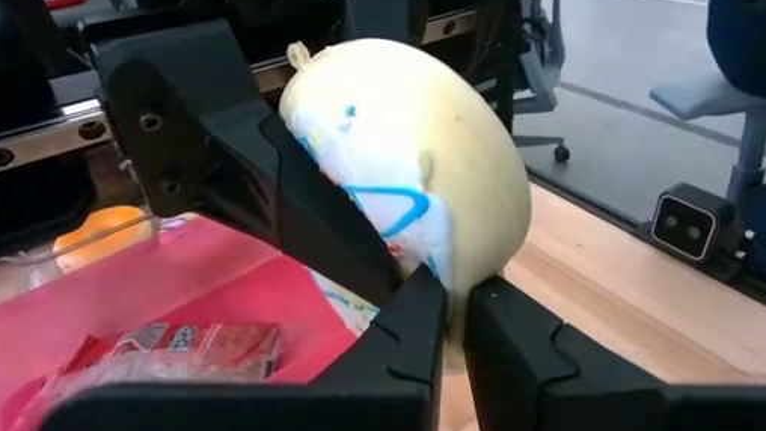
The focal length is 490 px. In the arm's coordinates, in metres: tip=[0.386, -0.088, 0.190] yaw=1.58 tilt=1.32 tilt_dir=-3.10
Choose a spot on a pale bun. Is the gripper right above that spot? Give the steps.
Pale bun: at (412, 168)
Going straight down, the gripper lands at: (453, 279)
Gap right in the picture ≈ -0.005 m
Gap up in the picture ≈ -0.003 m
Picture right, in the arm's axes = (cos(yaw), sin(yaw)) = (cos(1.58), sin(1.58)) = (-0.009, 1.000)
Picture up, in the arm's axes = (-sin(yaw), cos(yaw)) = (-1.000, -0.009)
Move = gap right × picture right + gap up × picture up = -0.005 × (-0.009, 1.000) + (-0.003) × (-1.000, -0.009) = (0.003, -0.005) m
New position = tip + move = (0.386, -0.088) + (0.003, -0.005) = (0.389, -0.093) m
Distance to move = √(0.003² + (-0.005)²) = 0.006 m
Lined up (within 0.02 m)? 0.006 < 0.02, so yes
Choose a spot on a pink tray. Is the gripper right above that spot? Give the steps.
Pink tray: at (88, 290)
Going straight down, the gripper lands at: (453, 279)
Gap right in the picture ≈ -0.267 m
Gap up in the picture ≈ 0.176 m (measured in the arm's xy plane; from this camera angle, the point appears below the landing spot)
Picture right, in the arm's axes = (cos(yaw), sin(yaw)) = (cos(1.58), sin(1.58)) = (-0.009, 1.000)
Picture up, in the arm's axes = (-sin(yaw), cos(yaw)) = (-1.000, -0.009)
Move = gap right × picture right + gap up × picture up = -0.267 × (-0.009, 1.000) + 0.176 × (-1.000, -0.009) = (-0.174, -0.269) m
New position = tip + move = (0.386, -0.088) + (-0.174, -0.269) = (0.212, -0.357) m
Distance to move = √((-0.174)² + (-0.269)²) = 0.320 m
Lined up (within 0.02 m)? 0.320 ≥ 0.02, so no
